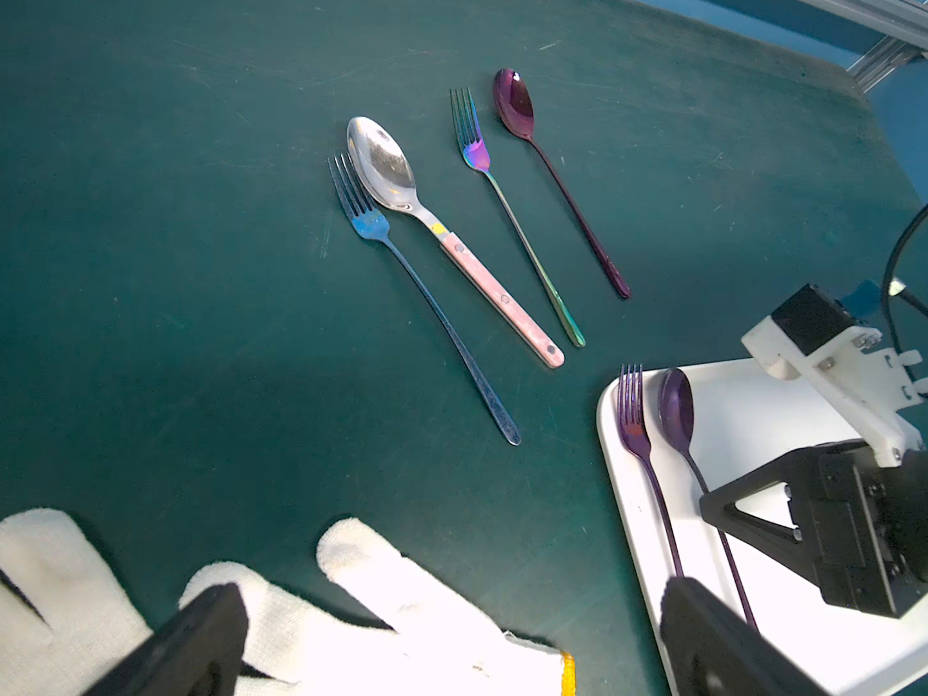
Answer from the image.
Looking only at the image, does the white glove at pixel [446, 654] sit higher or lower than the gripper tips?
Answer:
In the image, the white glove at pixel [446, 654] appears lower than the gripper tips.
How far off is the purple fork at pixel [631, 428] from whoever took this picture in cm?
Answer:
It's 29.2 cm away.
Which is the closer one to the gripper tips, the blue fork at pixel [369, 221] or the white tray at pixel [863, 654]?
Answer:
The blue fork sits closer.
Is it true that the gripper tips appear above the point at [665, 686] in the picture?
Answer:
Yes.
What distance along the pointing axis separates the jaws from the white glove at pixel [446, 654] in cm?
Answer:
Approx. 6.2 cm.
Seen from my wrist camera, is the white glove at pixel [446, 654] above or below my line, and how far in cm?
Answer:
You need 14.1 cm down.
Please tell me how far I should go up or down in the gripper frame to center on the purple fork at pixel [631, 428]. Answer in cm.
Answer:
The gripper should go 9.8 cm down.
